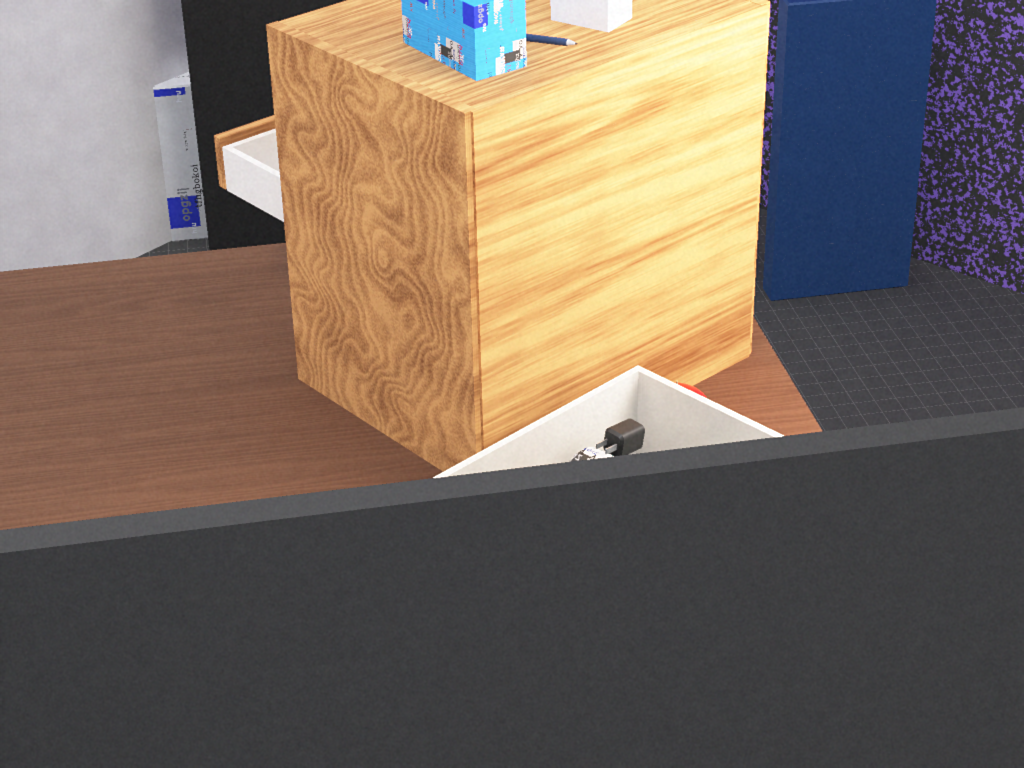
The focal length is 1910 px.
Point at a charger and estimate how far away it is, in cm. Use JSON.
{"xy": [623, 438], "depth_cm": 188.4}
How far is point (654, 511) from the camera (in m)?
1.00
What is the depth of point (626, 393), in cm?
196.5
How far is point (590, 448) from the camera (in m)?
1.89
